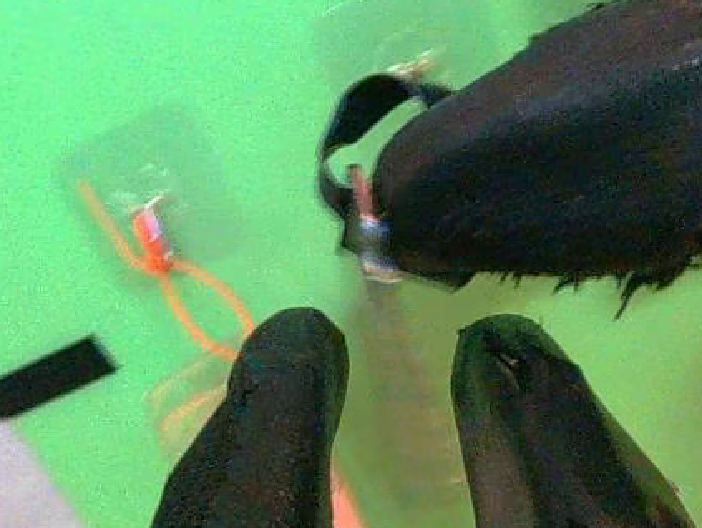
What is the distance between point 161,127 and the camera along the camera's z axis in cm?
22.5

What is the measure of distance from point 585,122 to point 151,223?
18.7 cm

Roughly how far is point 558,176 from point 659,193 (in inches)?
0.44

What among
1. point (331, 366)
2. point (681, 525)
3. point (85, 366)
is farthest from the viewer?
point (85, 366)

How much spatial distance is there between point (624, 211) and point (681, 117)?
0.040ft

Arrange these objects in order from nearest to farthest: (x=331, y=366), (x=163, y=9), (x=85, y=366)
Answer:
(x=331, y=366)
(x=163, y=9)
(x=85, y=366)

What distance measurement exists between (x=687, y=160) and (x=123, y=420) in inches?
9.33

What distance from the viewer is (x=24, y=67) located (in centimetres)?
21.8

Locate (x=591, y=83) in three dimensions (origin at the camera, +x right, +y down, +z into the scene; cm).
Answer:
(2.5, -1.9, 7.0)

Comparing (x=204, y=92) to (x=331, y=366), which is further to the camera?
(x=204, y=92)

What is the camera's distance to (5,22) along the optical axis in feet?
0.699

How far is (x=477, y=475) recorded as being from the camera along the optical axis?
8.2cm

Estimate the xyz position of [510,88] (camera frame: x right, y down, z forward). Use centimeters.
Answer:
(1.8, -2.0, 7.7)

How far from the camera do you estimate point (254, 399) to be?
0.243 feet

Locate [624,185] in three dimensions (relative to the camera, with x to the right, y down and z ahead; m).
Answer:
(0.030, -0.009, 0.075)

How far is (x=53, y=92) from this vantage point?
220 millimetres

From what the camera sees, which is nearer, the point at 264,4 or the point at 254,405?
the point at 254,405

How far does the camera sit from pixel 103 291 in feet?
0.792

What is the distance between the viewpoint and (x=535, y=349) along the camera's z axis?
8.4 centimetres

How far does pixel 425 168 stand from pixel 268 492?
3.9cm

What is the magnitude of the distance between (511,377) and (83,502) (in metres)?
0.249

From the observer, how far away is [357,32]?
0.218 m

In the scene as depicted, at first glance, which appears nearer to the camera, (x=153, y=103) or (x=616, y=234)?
(x=616, y=234)
